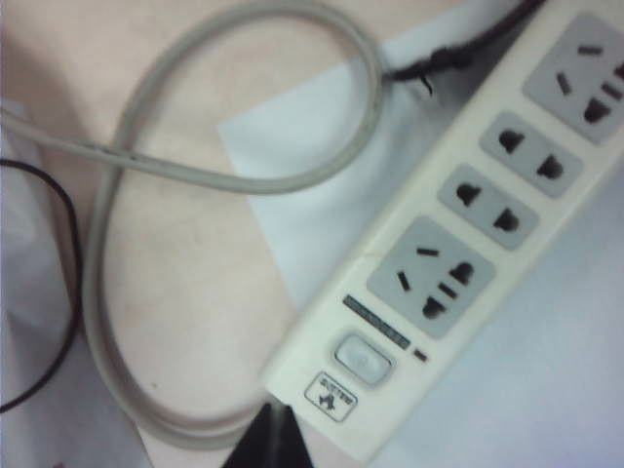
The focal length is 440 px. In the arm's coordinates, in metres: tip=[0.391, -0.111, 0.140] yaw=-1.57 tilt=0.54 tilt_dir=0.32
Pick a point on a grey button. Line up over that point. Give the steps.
Grey button: at (356, 355)
Going straight down, the gripper lands at: (330, 336)
Gap right in the picture ≈ 0.010 m
Gap up in the picture ≈ -0.006 m
Picture right, in the arm's axes = (cos(yaw), sin(yaw)) = (cos(-1.57), sin(-1.57)) = (0.001, -1.000)
Picture up, in the arm's axes = (-sin(yaw), cos(yaw)) = (1.000, 0.001)
Move = gap right × picture right + gap up × picture up = 0.010 × (0.001, -1.000) + (-0.006) × (1.000, 0.001) = (-0.006, -0.010) m
New position = tip + move = (0.391, -0.111) + (-0.006, -0.010) = (0.385, -0.121) m
Length of the move = √((-0.006)² + (-0.010)²) = 0.012 m
Already lined up (within 0.02 m)? 0.012 < 0.02, so yes
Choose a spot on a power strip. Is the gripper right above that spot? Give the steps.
Power strip: at (533, 145)
Going straight down, the gripper lands at: (330, 336)
Gap right in the picture ≈ 0.070 m
Gap up in the picture ≈ 0.072 m
Picture right, in the arm's axes = (cos(yaw), sin(yaw)) = (cos(-1.57), sin(-1.57)) = (0.001, -1.000)
Picture up, in the arm's axes = (-sin(yaw), cos(yaw)) = (1.000, 0.001)
Move = gap right × picture right + gap up × picture up = 0.070 × (0.001, -1.000) + 0.072 × (1.000, 0.001) = (0.072, -0.070) m
New position = tip + move = (0.391, -0.111) + (0.072, -0.070) = (0.463, -0.181) m
Length of the move = √(0.072² + (-0.070)²) = 0.100 m
Lined up (within 0.02 m)? 0.100 ≥ 0.02, so no
